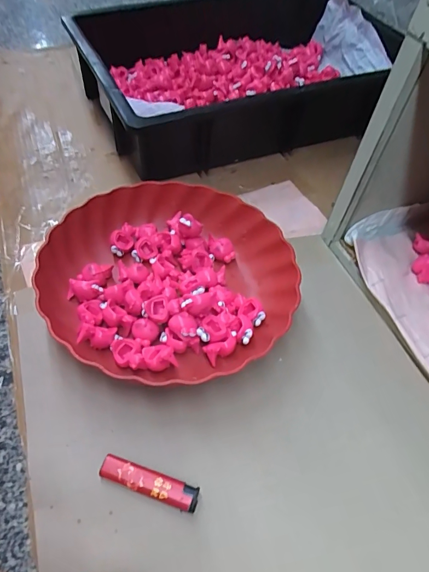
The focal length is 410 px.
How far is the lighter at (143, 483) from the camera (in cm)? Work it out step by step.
Edges: (101, 465), (197, 503)
Actual size ≈ 7.9 cm
Size in the image = √((197 - 101)² + (503 - 465)²) = 103 px
Distance from the camera = focal length · actual size / size in the image = 410 · 7.9 / 103 = 31.4 cm
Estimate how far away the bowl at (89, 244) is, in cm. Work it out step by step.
Edges: (31, 281), (300, 279)
Actual size ≈ 26.9 cm
Size in the image = √((300 - 31)² + (281 - 279)²) = 269 px
Distance from the camera = focal length · actual size / size in the image = 410 · 26.9 / 269 = 41.0 cm
